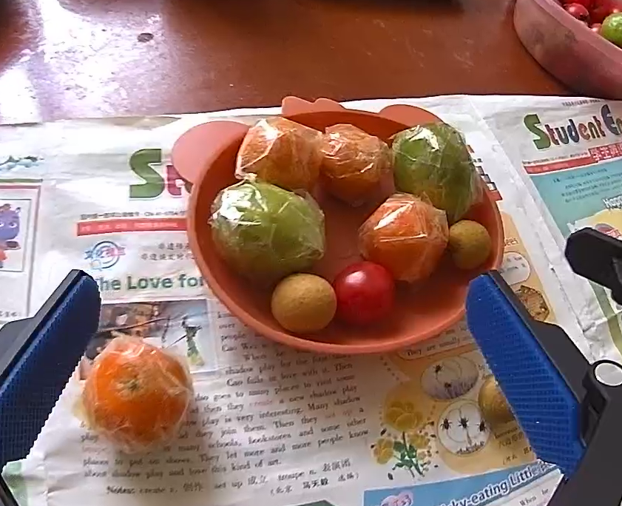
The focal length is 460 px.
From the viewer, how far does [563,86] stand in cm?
36.3

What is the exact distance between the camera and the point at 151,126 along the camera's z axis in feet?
0.783

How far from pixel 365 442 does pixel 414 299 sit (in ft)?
0.235

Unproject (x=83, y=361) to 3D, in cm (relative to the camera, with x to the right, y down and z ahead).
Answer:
(-9.5, 5.1, 17.7)

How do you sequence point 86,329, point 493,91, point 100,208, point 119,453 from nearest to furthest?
point 86,329 < point 119,453 < point 100,208 < point 493,91

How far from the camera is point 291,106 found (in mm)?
241

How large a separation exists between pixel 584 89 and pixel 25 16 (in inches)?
19.68

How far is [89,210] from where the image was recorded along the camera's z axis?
208 millimetres

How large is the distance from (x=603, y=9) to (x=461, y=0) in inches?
6.95

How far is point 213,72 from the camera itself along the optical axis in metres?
0.283

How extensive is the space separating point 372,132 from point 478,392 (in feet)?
0.503

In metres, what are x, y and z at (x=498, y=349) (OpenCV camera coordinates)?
(0.044, 0.025, 0.102)

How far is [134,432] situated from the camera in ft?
0.470

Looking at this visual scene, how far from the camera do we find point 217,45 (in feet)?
0.983

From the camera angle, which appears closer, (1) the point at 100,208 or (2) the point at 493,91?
(1) the point at 100,208

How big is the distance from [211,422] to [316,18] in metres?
0.312

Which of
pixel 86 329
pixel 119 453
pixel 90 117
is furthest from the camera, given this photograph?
pixel 90 117

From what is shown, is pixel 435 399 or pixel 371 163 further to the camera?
pixel 371 163

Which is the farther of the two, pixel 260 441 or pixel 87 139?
pixel 87 139

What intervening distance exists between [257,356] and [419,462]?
87 millimetres

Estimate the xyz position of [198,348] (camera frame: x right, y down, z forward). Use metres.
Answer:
(-0.048, 0.043, 0.192)

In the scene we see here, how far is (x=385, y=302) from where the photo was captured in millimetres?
196

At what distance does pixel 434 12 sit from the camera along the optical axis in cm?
38.7
